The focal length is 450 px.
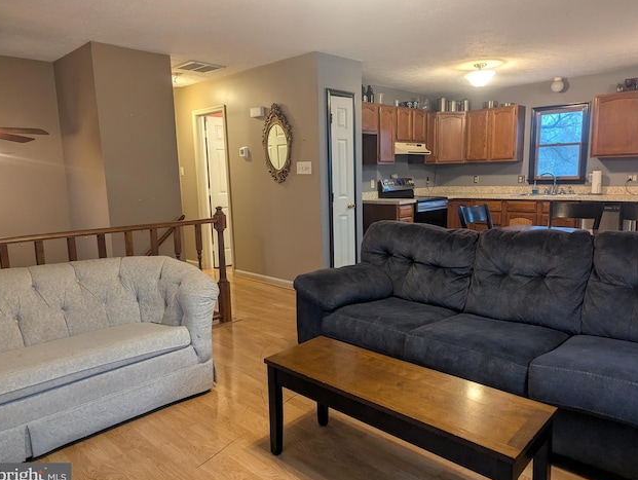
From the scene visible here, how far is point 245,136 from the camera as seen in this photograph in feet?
17.4

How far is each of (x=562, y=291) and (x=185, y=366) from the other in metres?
2.10

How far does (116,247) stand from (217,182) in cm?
211

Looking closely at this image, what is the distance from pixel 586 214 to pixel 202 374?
119 inches

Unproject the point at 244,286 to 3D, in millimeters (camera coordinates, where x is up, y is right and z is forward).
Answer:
(-539, -875, 5225)

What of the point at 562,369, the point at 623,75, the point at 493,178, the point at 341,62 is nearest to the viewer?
the point at 562,369

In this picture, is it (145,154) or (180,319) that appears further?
(145,154)

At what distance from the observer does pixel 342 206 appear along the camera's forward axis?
4.87 metres

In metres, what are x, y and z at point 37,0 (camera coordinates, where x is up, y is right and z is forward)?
(1.59, -1.87, 2.99)

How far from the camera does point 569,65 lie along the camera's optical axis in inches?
209

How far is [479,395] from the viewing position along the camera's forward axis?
1.66 meters

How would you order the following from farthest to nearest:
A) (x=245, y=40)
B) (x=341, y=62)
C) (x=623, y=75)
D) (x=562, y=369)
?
(x=623, y=75) → (x=341, y=62) → (x=245, y=40) → (x=562, y=369)

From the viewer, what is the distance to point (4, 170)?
451 cm

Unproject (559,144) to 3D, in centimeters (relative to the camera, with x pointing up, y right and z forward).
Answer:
(135, 338, 632)

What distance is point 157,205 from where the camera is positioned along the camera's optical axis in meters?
4.51

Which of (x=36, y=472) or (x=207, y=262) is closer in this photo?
(x=36, y=472)

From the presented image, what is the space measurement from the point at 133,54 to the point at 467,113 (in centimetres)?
468

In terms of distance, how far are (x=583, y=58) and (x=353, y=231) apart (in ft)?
10.4

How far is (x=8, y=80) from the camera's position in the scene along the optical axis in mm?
4469

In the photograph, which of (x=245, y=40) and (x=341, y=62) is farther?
(x=341, y=62)

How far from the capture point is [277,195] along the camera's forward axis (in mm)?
5033

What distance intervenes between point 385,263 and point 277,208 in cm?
218

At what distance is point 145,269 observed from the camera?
284cm
